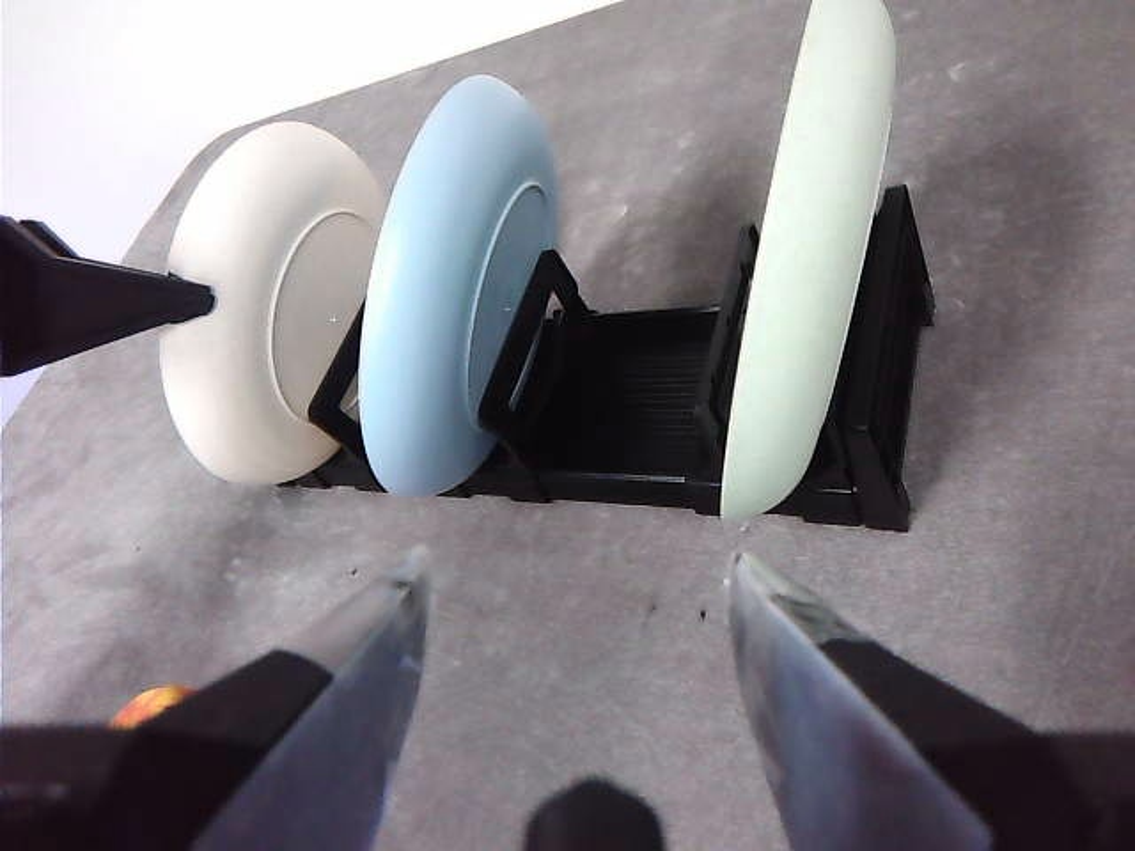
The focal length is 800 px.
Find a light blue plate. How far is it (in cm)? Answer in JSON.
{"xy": [470, 213], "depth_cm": 30.6}
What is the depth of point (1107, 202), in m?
0.367
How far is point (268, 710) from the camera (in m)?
0.081
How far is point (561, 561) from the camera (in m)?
0.399
